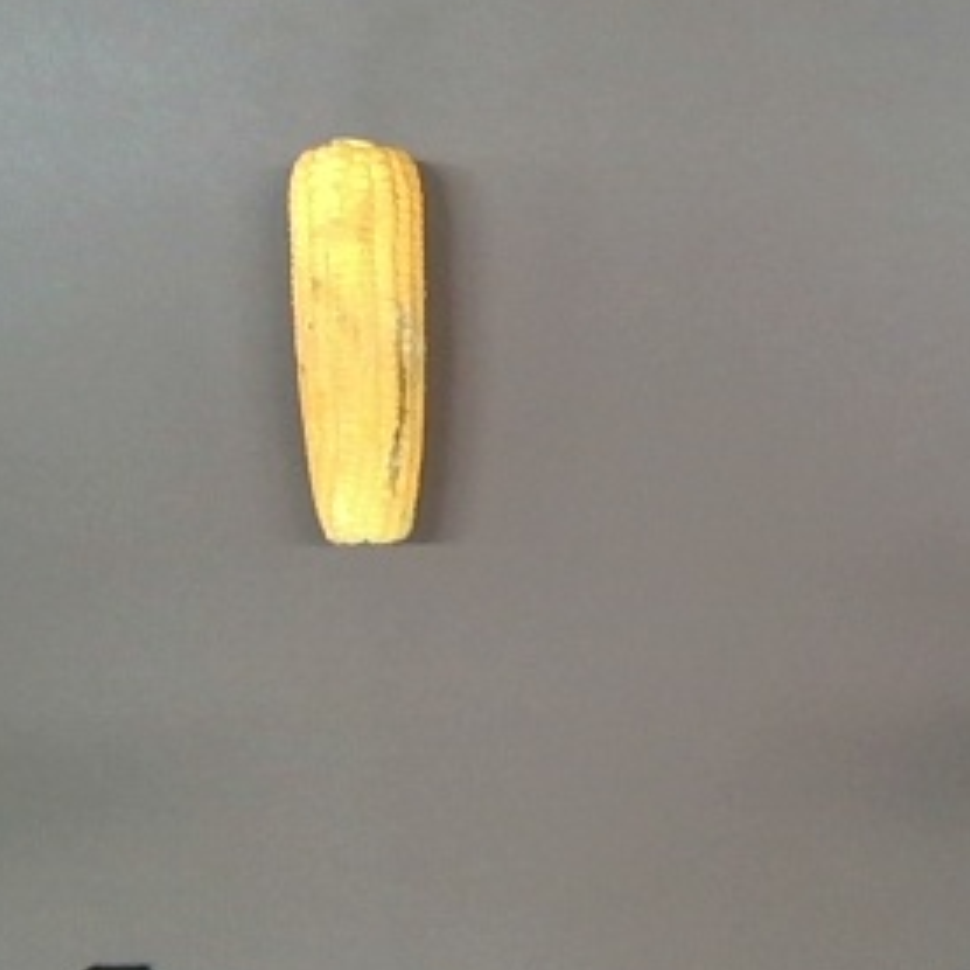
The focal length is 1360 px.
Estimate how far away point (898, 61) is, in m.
0.532
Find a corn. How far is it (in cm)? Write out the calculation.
Pixel: (355, 194)
Edges: (353, 141), (367, 540)
Size in the image = sqrt((367 - 353)^2 + (540 - 141)^2) = 399 px
Real size ≈ 15.1 cm
Depth = focal length * real size / size in the image = 1360 * 15.1 / 399 = 51.5 cm
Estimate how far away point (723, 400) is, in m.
0.556
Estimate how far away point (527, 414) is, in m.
0.556
